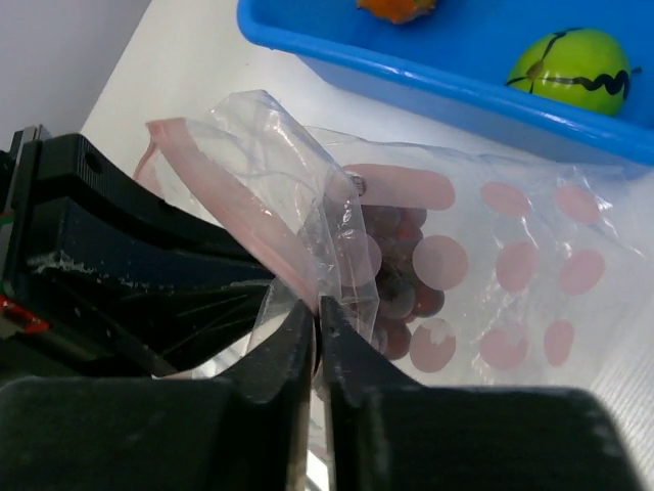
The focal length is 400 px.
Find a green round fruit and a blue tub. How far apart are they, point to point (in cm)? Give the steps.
Green round fruit: at (577, 67), depth ≈ 26.9 cm
Blue tub: at (471, 45), depth ≈ 39.3 cm
Offset across the image ≈ 8.2 cm
Depth offset = 39.3 - 26.9 = 12.4 cm
Distance = √(offset across the image² + depth offset²) = √(8.2² + 12.4²) = 14.9 cm
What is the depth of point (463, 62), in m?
0.393
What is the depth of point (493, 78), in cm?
37.7
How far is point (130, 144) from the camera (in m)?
0.594
